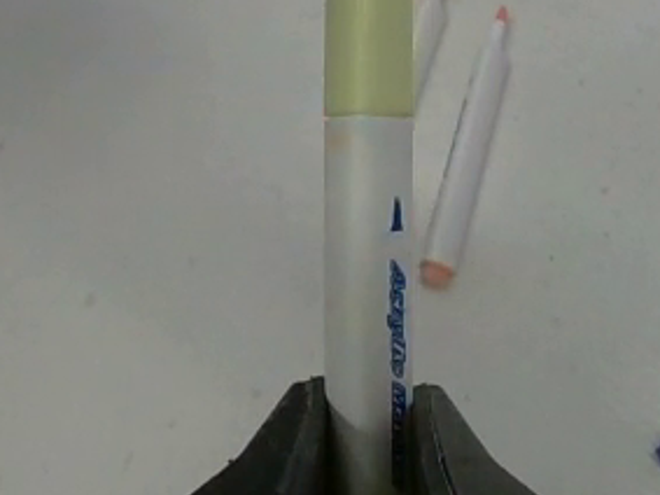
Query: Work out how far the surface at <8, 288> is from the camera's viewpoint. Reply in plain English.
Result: Along the camera's viewing axis, the surface at <8, 288> is 396 mm out.
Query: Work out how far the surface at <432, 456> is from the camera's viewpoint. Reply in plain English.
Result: Along the camera's viewing axis, the surface at <432, 456> is 107 mm out.
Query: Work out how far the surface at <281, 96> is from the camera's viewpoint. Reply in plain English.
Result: Along the camera's viewing axis, the surface at <281, 96> is 379 mm out.
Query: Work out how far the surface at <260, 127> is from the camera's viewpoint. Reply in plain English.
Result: Along the camera's viewing axis, the surface at <260, 127> is 378 mm out.
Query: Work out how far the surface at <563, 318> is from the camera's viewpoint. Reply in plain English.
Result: Along the camera's viewing axis, the surface at <563, 318> is 314 mm out.
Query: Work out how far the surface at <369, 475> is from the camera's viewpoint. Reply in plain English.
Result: Along the camera's viewing axis, the surface at <369, 475> is 124 mm out.
